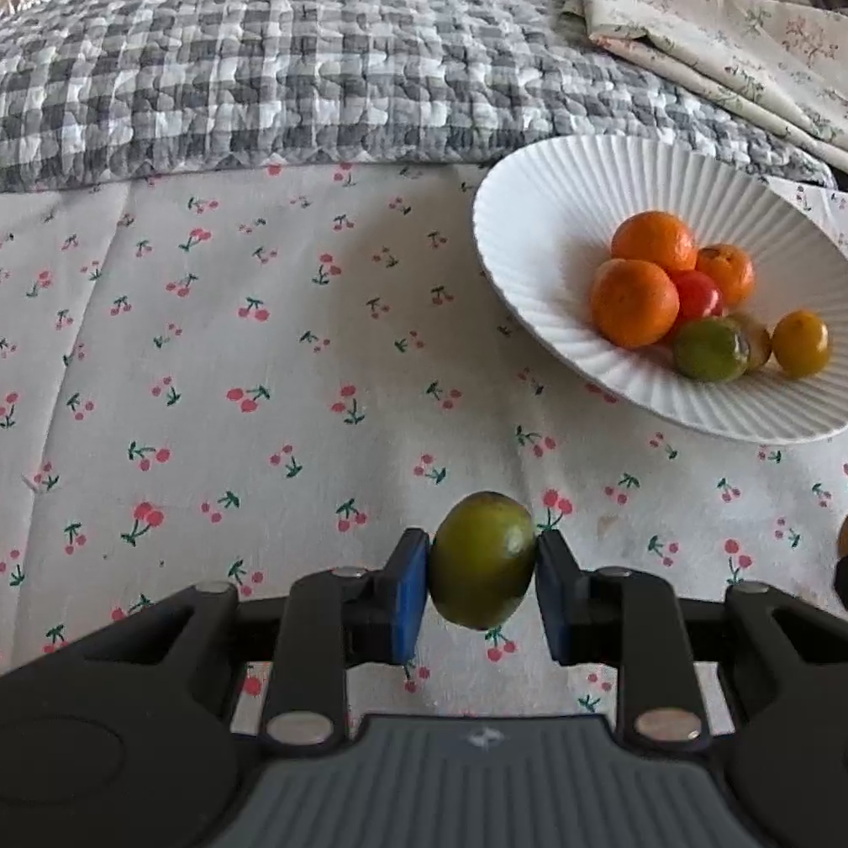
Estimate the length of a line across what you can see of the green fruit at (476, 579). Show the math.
Real size: about 3.2 cm
Endpoints: (464, 626), (499, 494)
Size in the image = sqrt((499 - 464)^2 + (626 - 494)^2) = 137 px
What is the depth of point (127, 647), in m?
0.078
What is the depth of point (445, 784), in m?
0.053
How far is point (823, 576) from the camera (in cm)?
22.8
